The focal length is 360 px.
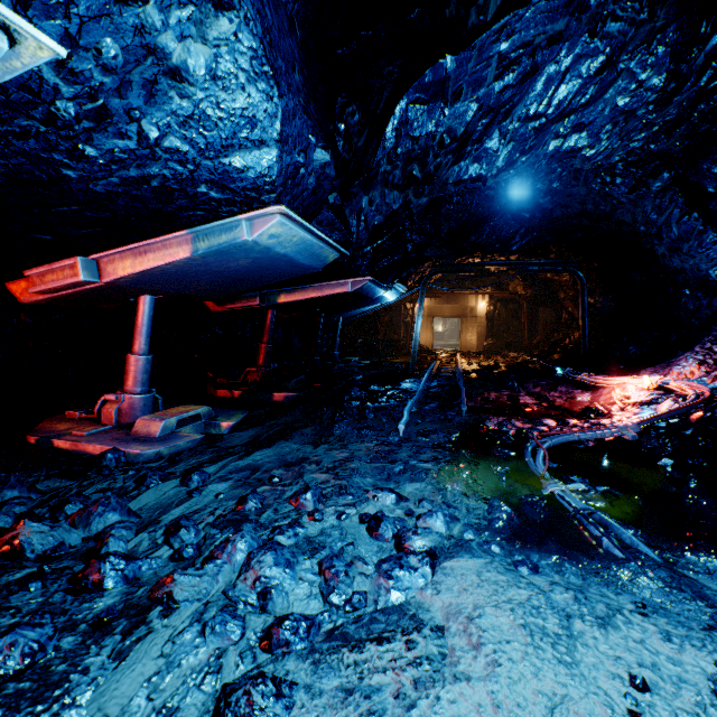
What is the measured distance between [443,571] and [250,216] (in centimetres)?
277

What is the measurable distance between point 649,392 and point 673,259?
3831mm

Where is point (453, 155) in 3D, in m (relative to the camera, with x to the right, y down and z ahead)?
(1.09, -2.33, 4.11)

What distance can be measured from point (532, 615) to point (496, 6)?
5.01 metres

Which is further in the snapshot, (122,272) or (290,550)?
(122,272)

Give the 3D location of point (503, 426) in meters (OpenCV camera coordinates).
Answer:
(2.15, 1.00, 5.31)

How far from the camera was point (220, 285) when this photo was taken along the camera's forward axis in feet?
13.8

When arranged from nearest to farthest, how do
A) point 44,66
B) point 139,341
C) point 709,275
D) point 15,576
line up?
point 44,66 → point 15,576 → point 139,341 → point 709,275

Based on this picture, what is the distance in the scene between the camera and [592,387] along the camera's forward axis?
7.13 metres

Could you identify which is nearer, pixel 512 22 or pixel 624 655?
pixel 624 655

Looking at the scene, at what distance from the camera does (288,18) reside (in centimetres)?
274

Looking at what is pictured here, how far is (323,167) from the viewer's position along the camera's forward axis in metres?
3.36

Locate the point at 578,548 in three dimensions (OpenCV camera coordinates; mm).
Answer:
(1486, 1282, 2420)

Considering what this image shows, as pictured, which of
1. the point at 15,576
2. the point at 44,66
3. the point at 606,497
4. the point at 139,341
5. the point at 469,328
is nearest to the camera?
the point at 44,66

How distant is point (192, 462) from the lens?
340cm

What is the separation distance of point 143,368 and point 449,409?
15.6 feet

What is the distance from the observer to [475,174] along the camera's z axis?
13.9ft

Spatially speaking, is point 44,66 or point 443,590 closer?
point 44,66

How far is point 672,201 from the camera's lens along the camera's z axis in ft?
21.0

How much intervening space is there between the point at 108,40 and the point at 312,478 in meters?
2.99

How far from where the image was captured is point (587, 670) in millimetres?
1405

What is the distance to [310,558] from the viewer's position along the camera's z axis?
213cm

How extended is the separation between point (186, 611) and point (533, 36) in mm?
5191
